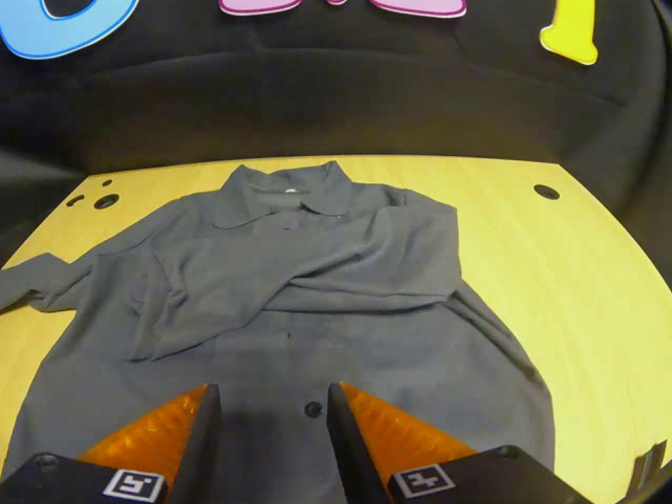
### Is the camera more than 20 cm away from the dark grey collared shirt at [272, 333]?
Yes

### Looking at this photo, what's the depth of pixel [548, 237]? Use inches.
Around 18.1 in.

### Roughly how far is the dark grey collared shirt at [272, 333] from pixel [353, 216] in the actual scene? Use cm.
Straight line: 23.6 cm.

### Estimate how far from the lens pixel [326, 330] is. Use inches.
Roughly 12.8 in.

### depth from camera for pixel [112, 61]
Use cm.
About 36.0 cm from the camera.

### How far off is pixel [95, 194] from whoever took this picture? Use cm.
That's 55.4 cm.

